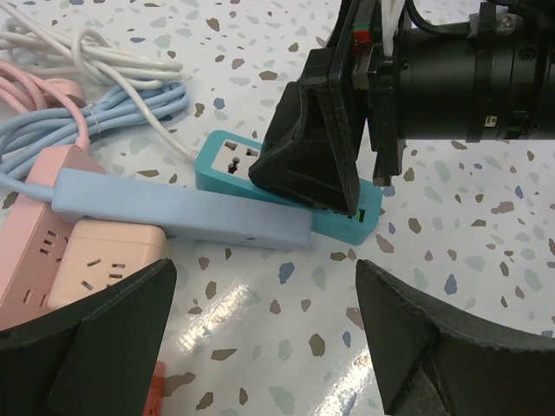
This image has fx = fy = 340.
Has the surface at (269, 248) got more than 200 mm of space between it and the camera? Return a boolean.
True
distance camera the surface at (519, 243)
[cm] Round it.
About 33 cm
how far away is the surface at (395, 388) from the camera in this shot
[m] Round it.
About 0.10 m
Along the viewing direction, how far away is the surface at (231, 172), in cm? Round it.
About 27 cm
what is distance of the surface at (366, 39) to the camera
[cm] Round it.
About 14 cm
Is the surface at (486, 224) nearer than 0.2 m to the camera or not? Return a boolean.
False
